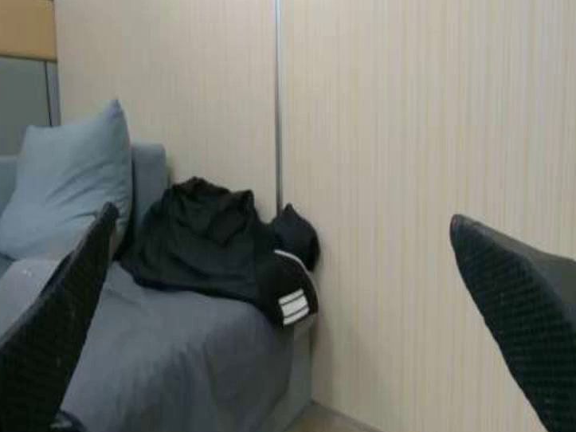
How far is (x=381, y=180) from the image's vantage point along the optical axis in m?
0.89

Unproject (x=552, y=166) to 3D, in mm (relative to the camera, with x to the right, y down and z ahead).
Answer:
(451, -63, 702)

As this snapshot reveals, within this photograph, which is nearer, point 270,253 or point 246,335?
point 246,335

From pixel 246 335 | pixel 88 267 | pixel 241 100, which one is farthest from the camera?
pixel 241 100

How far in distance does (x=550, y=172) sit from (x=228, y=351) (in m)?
0.61

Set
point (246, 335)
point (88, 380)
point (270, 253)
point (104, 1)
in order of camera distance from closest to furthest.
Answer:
1. point (88, 380)
2. point (246, 335)
3. point (270, 253)
4. point (104, 1)

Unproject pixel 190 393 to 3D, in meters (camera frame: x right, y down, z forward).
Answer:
(-0.157, 0.214, 0.608)

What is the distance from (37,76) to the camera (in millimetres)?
1649

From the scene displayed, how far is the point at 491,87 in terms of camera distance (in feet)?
2.46

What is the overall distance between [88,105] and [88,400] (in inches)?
53.83

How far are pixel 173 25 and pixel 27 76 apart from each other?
2.777 ft

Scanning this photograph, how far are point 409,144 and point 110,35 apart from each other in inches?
47.35

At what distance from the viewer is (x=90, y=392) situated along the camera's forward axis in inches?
19.98

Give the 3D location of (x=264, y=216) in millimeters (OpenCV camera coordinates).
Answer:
(-68, 3, 1085)

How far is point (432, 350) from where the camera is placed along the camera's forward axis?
84.1cm

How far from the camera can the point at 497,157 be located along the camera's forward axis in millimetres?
750

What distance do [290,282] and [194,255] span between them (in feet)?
0.77

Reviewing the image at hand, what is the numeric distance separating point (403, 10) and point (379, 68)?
0.314ft

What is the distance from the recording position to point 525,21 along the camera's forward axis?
71.3 centimetres

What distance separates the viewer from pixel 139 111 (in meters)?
1.39

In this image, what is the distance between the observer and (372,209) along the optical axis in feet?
2.96

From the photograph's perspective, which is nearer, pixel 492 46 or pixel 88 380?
pixel 88 380

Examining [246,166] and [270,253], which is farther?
[246,166]
